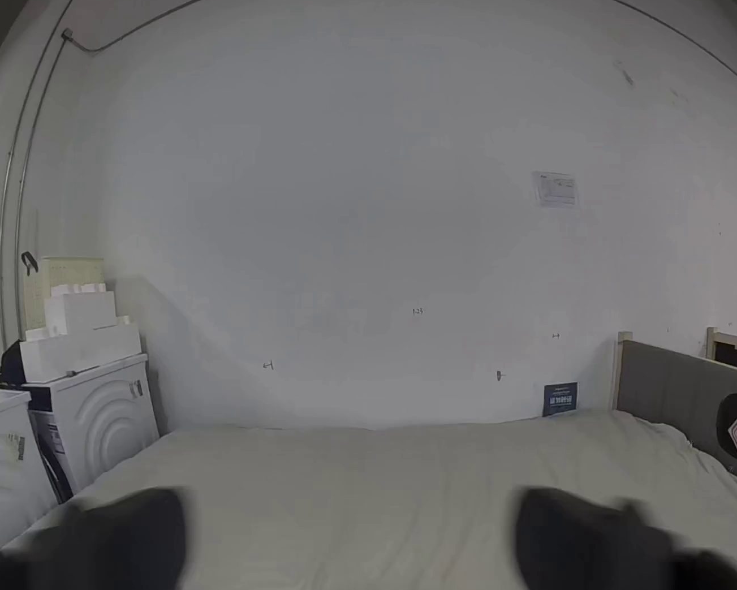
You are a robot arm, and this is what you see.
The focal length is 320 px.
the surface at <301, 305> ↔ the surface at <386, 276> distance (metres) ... 0.4
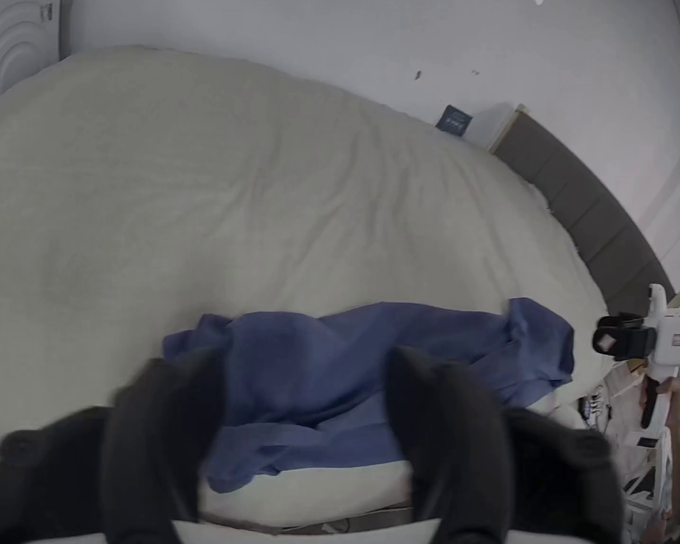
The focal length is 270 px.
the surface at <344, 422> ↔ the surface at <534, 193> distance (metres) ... 1.2
